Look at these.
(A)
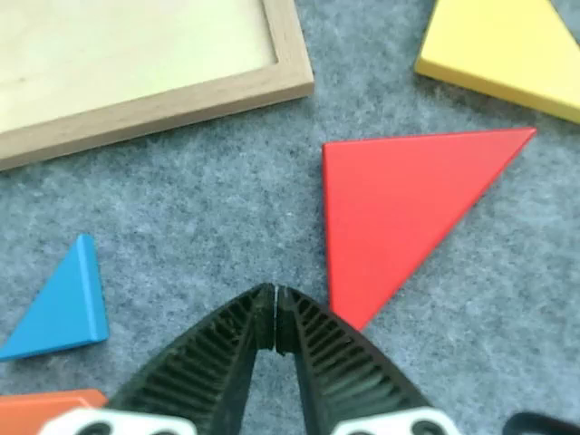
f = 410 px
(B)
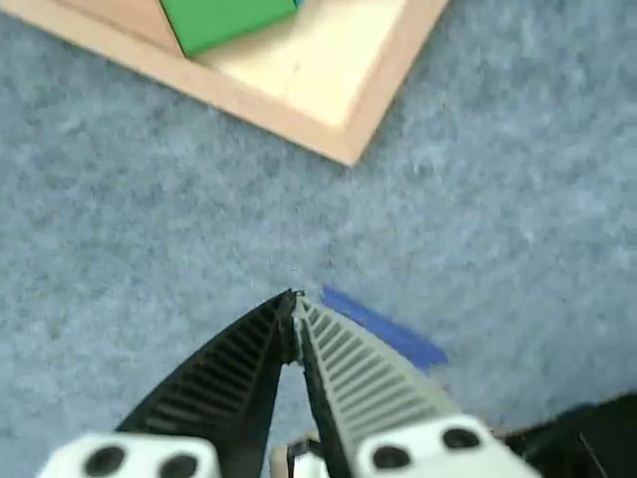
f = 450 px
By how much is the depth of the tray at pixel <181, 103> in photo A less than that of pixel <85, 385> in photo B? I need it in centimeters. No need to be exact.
8 cm.
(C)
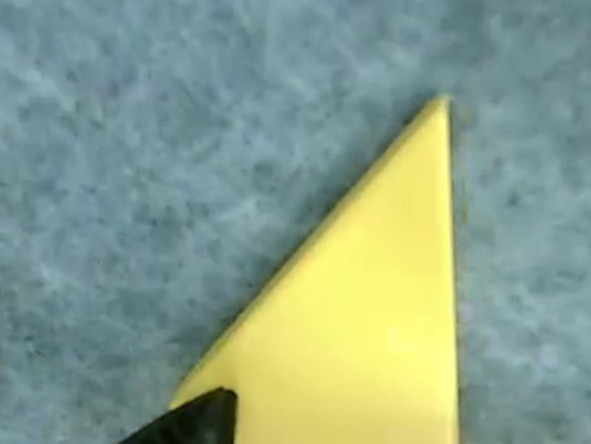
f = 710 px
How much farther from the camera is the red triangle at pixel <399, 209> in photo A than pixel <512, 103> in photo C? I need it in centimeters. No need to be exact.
3 cm.
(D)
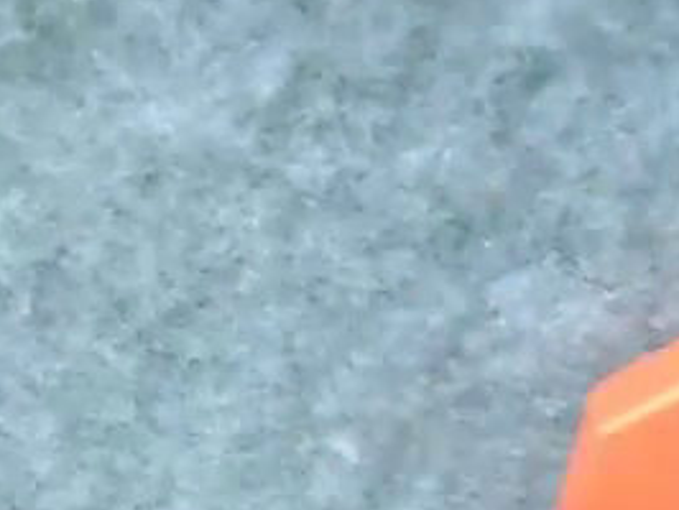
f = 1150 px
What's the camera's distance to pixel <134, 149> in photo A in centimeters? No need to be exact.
14 cm.
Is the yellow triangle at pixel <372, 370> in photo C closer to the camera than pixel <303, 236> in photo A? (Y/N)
Y.
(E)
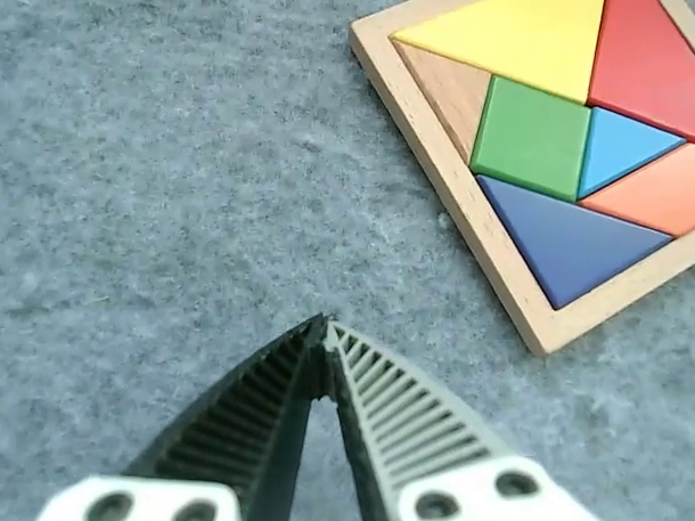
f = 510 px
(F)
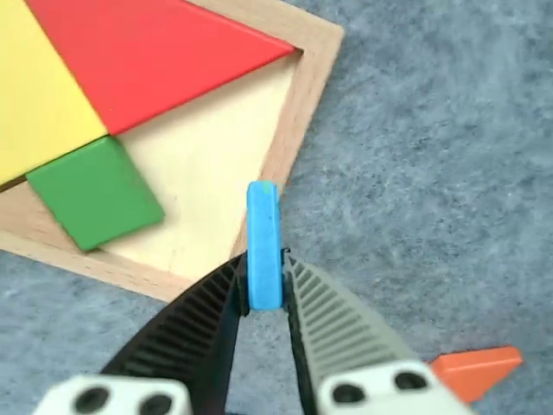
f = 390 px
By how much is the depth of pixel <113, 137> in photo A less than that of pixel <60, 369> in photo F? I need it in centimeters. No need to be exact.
6 cm.
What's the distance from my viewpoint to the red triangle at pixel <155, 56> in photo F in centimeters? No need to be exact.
12 cm.
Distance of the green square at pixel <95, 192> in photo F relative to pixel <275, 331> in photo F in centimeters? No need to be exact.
10 cm.
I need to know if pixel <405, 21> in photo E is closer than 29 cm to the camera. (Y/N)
Y.
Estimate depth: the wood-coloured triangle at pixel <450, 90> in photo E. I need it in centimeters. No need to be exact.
16 cm.
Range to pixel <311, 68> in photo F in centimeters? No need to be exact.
12 cm.
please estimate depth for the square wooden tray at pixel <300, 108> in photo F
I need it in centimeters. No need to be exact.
13 cm.
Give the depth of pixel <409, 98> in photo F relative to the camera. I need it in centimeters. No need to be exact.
13 cm.
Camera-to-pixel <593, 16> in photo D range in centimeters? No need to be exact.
11 cm.
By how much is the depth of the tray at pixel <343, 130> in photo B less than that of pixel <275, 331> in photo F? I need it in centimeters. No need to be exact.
3 cm.
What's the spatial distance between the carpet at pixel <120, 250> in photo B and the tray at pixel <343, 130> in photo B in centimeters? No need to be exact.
10 cm.
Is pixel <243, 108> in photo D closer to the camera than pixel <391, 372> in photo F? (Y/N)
N.
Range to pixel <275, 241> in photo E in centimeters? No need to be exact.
15 cm.
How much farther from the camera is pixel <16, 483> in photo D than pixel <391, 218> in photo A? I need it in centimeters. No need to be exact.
2 cm.
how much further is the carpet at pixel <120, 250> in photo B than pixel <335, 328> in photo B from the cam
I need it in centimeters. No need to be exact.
6 cm.
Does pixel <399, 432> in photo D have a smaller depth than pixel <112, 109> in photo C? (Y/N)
N.
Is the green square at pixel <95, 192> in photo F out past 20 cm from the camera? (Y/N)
N.
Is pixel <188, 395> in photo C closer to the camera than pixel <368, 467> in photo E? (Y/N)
N.
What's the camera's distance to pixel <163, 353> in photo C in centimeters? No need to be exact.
12 cm.
